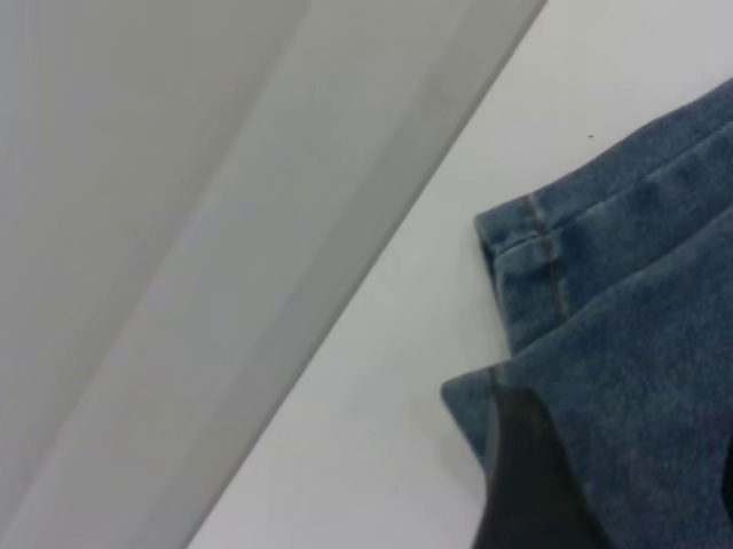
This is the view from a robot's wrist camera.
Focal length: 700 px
Input: Please tell me whether the surface at <538, 350> or the surface at <174, 434> is farther from the camera.
Output: the surface at <174, 434>
Input: If I drew a straight line from the surface at <194, 397> to the surface at <392, 261>, how long would it be (cm)?
Output: 10.9 centimeters
Input: is the surface at <392, 261> closer than 60 centimeters to the camera
True or false?
Output: true
Input: The surface at <12, 251> and the surface at <201, 437>: distance (cm)?
Output: 10.4 centimeters
